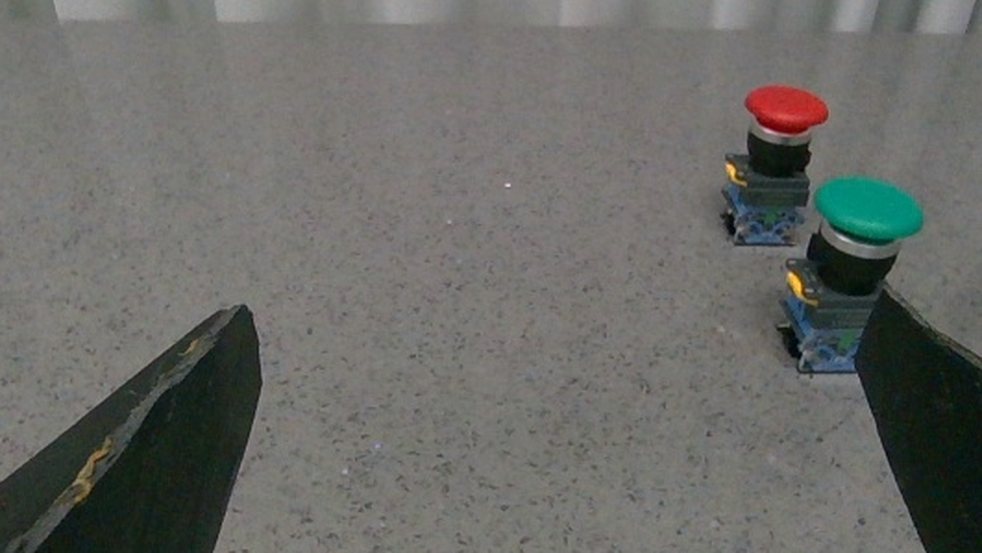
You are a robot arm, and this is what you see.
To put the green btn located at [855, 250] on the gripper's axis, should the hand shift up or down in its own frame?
down
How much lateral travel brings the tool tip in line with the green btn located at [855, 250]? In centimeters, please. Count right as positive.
+13.1
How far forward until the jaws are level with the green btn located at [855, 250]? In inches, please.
5.7
